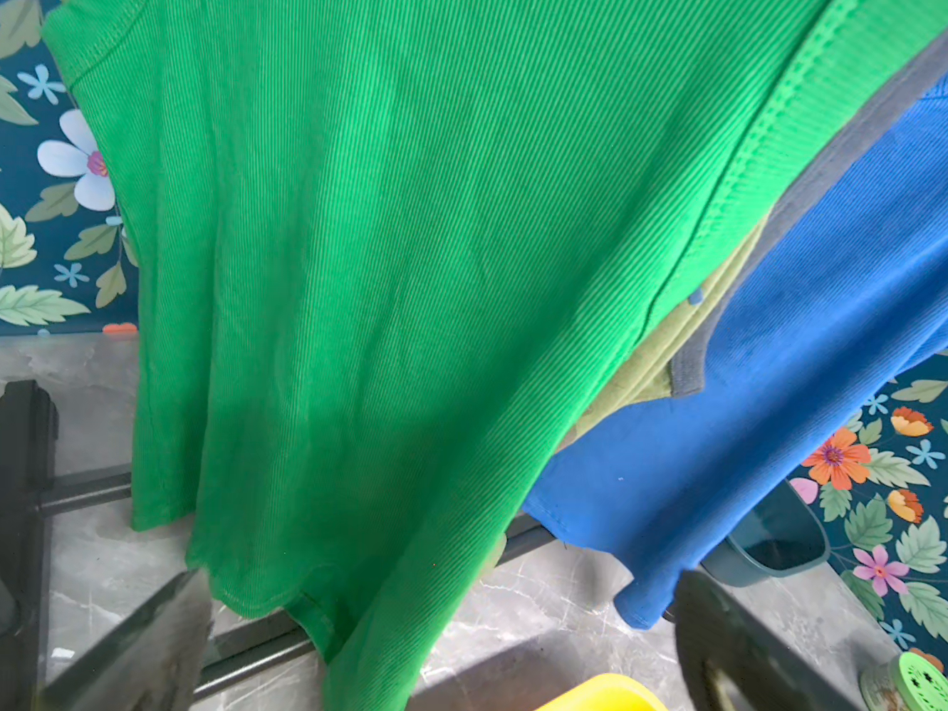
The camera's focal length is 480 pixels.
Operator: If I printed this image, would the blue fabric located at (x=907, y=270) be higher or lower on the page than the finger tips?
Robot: higher
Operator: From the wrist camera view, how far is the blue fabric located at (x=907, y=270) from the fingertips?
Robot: 28.0 centimeters
